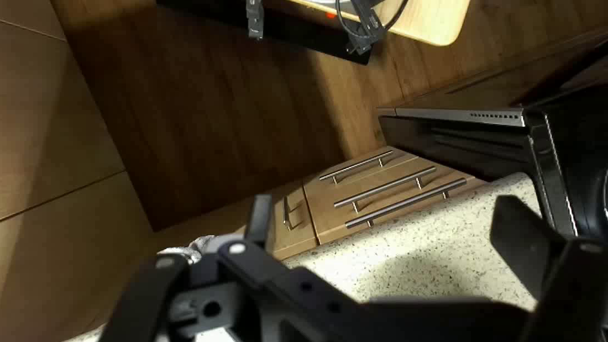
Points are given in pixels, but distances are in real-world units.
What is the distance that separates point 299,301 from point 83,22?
4.756ft

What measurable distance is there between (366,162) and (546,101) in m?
0.556

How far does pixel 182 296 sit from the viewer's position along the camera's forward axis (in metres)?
0.104

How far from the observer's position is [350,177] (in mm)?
1045

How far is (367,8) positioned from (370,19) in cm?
1.4

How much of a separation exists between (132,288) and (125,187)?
4.147 feet

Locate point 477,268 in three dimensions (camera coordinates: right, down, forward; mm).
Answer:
(247, 139, 574)

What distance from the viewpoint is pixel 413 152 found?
1058mm

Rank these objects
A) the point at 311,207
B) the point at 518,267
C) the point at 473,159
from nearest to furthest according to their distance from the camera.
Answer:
the point at 518,267, the point at 473,159, the point at 311,207

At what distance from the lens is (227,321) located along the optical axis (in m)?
0.116

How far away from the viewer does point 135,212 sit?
1254 mm

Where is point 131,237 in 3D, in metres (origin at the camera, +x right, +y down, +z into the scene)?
(-0.495, 0.193, 1.174)

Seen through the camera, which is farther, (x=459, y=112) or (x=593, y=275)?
(x=459, y=112)

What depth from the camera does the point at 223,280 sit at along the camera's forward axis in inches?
4.41

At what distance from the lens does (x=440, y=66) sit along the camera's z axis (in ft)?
4.513

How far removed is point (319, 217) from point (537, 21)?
1139mm

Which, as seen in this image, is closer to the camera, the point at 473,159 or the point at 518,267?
the point at 518,267

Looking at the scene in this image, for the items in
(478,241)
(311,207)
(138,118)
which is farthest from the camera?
(138,118)

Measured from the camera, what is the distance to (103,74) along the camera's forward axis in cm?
129.4

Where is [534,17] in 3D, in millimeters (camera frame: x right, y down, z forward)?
(785, -521, 1373)

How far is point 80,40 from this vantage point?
1274 millimetres

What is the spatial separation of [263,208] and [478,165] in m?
0.629

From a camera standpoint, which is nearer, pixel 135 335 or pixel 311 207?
pixel 135 335
